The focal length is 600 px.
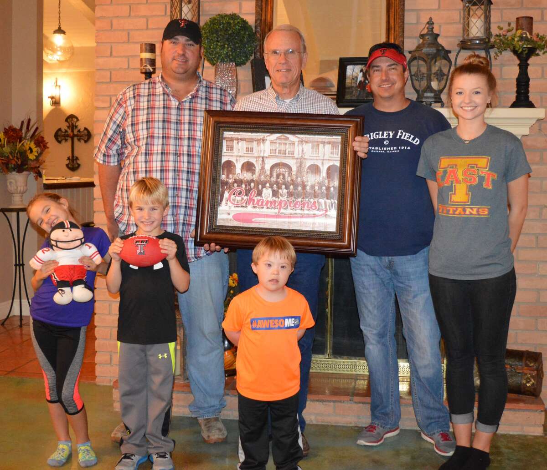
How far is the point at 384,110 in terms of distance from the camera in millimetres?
2682

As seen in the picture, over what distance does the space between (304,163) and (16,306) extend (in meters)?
4.16

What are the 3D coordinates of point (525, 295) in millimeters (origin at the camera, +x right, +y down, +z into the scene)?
(1444, 350, 3416)

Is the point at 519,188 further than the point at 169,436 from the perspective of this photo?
No

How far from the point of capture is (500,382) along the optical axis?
7.97 ft

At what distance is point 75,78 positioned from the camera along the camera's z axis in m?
11.8

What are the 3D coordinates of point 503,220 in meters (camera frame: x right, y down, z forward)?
(0.91, -0.06, 2.34)

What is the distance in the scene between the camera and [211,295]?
281 cm

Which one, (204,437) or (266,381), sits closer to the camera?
(266,381)

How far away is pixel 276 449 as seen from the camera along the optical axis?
95.0 inches

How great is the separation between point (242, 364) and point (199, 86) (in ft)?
4.29

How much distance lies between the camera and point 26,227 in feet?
18.2

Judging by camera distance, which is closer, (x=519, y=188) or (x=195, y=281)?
(x=519, y=188)

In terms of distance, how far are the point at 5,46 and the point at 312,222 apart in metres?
4.35

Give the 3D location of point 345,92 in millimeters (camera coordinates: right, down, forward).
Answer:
(413, -819, 3406)

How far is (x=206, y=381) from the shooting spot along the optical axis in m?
2.90

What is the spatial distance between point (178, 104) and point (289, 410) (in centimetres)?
145

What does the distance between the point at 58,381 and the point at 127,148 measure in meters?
1.11

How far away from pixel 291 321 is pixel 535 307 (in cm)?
178

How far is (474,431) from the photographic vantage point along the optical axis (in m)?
3.04

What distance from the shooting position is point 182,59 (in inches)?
107
